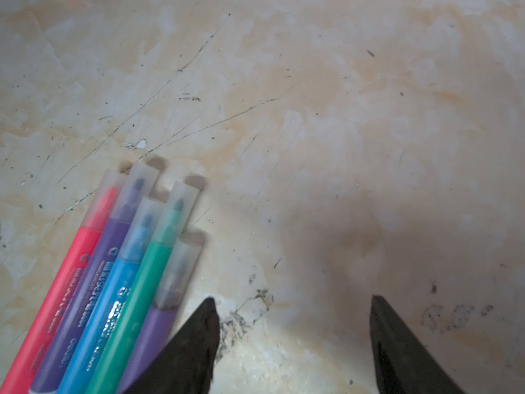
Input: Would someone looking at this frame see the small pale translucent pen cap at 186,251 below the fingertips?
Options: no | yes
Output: no
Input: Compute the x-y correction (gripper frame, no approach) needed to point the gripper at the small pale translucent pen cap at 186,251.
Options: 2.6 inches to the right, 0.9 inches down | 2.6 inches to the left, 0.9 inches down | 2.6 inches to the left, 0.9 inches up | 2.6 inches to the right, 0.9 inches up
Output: 2.6 inches to the left, 0.9 inches down
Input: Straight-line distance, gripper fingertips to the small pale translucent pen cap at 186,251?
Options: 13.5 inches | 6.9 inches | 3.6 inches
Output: 3.6 inches
